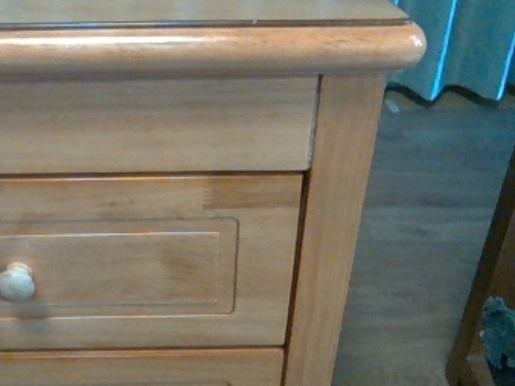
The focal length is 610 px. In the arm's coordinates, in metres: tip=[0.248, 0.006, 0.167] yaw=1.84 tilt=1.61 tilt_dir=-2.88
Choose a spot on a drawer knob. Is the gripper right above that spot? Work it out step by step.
Drawer knob: at (14, 284)
Where the gripper would land: below the image
Error right in the image ≈ -0.113 m
Error up in the image ≈ 0.236 m
Image right, in the arm's axes = (cos(yaw), sin(yaw)) = (cos(1.84), sin(1.84)) = (-0.266, 0.964)
Image up, in the arm's axes = (-sin(yaw), cos(yaw)) = (-0.964, -0.266)
Move = error right × image right + error up × image up = -0.113 × (-0.266, 0.964) + 0.236 × (-0.964, -0.266) = (-0.197, -0.172) m
Goal = tip + move = (0.248, 0.006) + (-0.197, -0.172) = (0.051, -0.166) m
Distance to move = √((-0.197)² + (-0.172)²) = 0.262 m
Lined up (within 0.02 m)? 0.262 ≥ 0.02, so no
